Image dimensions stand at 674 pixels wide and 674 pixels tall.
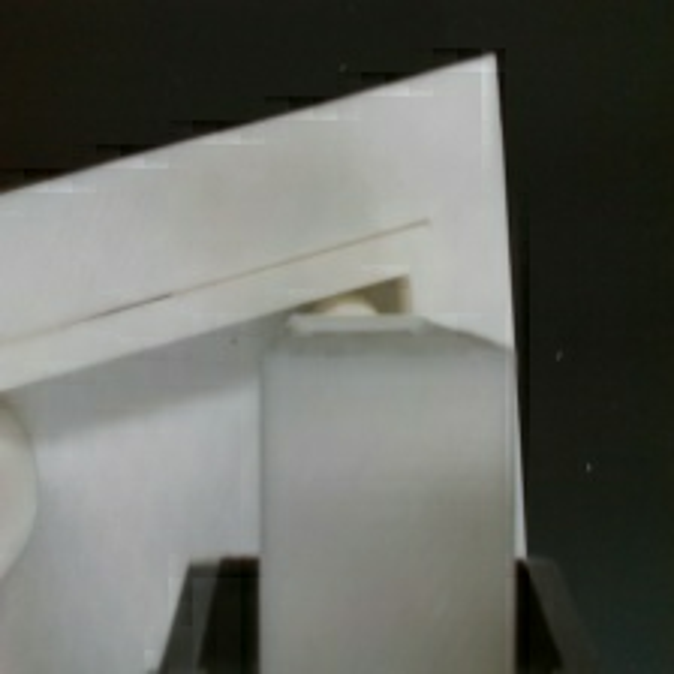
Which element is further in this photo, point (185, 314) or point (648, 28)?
point (648, 28)

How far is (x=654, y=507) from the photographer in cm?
17.5

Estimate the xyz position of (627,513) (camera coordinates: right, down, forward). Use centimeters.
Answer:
(10.4, 3.7, 17.4)

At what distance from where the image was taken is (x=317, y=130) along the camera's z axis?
4.88 inches

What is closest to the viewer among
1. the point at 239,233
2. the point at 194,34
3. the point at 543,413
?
the point at 239,233

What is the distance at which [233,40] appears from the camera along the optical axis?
14.7 cm

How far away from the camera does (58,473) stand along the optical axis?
0.155 meters

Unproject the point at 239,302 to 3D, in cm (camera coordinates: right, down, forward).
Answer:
(-2.7, -0.4, 12.7)

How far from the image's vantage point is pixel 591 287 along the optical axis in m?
0.164

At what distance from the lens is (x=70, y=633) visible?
0.161 m

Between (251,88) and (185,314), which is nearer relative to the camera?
(185,314)

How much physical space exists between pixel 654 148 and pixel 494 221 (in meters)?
0.072

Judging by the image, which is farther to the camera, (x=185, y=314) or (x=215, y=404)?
(x=215, y=404)

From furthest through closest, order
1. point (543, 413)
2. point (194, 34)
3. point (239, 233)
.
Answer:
point (543, 413) → point (194, 34) → point (239, 233)

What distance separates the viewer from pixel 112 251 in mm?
123

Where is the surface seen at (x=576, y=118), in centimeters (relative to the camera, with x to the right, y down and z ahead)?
(7.7, -3.9, 15.7)

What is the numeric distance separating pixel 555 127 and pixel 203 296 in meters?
0.116

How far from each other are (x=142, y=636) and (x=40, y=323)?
2.81 inches

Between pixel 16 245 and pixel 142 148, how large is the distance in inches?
1.55

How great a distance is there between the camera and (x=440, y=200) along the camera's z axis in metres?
0.128

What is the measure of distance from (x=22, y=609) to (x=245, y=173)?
11.6cm

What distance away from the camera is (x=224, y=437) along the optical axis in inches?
6.18

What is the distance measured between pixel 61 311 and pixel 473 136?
0.111m
